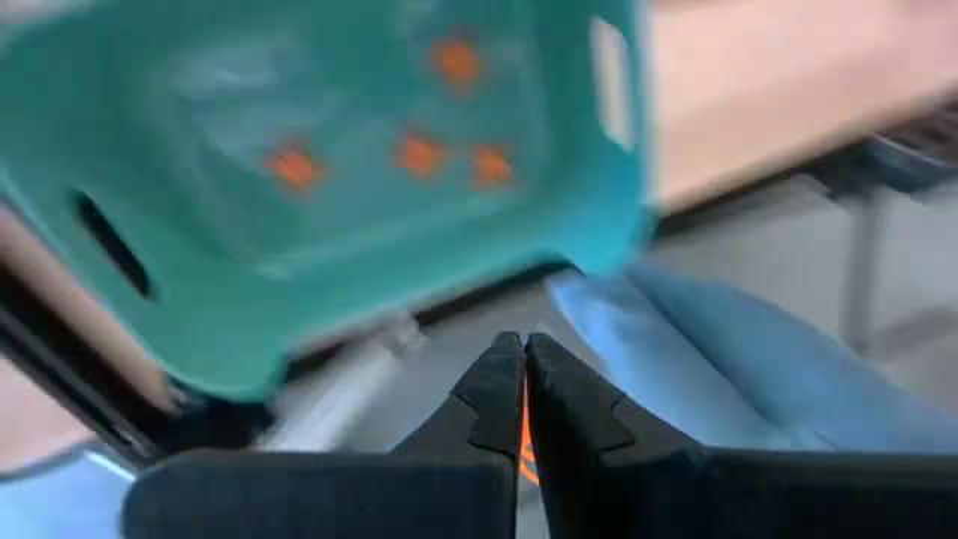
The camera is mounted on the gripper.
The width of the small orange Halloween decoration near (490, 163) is two centimetres.
